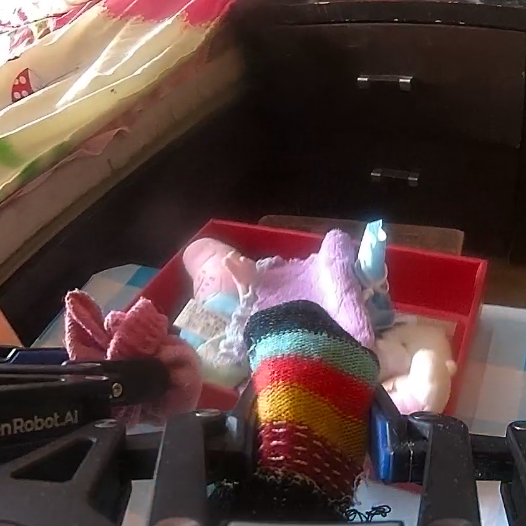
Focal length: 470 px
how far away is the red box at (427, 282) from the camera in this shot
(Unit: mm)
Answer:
The red box at (427, 282) sits about 408 millimetres away.
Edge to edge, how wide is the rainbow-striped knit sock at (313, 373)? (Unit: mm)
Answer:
About 29 millimetres.
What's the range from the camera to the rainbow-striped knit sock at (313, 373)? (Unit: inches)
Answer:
Somewhere near 4.5 inches.
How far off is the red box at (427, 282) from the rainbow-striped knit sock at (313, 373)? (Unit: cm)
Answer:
About 31.2 centimetres apart.
